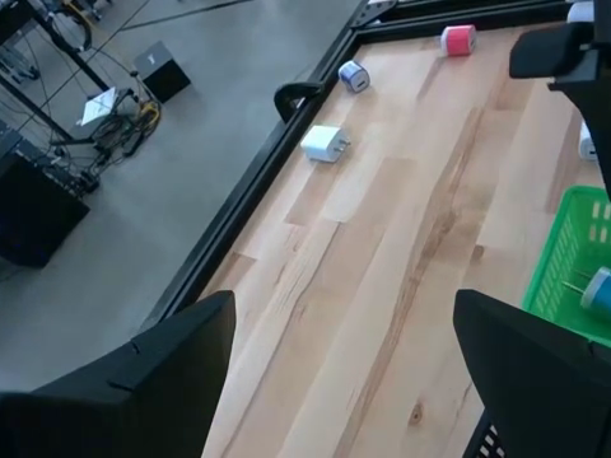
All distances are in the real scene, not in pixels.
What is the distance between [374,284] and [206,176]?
2.06 metres

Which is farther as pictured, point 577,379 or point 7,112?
point 7,112

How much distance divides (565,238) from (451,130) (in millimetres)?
206

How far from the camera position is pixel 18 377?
6.550 feet

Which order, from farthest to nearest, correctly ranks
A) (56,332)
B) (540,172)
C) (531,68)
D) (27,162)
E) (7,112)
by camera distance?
(7,112), (27,162), (56,332), (540,172), (531,68)

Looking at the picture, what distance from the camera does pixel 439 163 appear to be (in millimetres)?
439

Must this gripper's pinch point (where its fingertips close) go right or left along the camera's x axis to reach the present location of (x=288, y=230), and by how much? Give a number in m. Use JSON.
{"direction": "left", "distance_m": 0.031}

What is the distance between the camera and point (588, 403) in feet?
0.20

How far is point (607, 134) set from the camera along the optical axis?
0.23 metres

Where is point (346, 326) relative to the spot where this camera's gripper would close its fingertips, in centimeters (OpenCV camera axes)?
(2.7, 6.9, 26.5)

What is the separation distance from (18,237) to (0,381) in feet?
2.56

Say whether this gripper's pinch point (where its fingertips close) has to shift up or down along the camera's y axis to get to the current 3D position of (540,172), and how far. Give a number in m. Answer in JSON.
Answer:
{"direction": "up", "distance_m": 0.073}

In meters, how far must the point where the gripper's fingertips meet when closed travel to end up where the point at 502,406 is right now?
0.04

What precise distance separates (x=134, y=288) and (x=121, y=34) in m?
3.65

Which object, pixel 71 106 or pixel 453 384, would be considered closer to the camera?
pixel 453 384

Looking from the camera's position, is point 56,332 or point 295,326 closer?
point 295,326

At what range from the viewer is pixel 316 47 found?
264.7cm

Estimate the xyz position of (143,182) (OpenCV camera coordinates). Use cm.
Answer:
(-101.6, -29.1, 259.0)

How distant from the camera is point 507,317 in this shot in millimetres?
85

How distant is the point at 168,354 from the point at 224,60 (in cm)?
341.3

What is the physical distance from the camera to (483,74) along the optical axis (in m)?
0.49

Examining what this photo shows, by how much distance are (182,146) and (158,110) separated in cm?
65.8

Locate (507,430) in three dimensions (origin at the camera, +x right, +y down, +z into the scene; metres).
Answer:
(0.041, 0.041, 0.083)

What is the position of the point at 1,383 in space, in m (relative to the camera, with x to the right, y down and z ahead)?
(-1.500, 0.765, 2.022)

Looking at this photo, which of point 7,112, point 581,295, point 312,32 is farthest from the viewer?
point 7,112

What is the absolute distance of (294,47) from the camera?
2.77 m

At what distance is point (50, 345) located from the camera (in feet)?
6.67
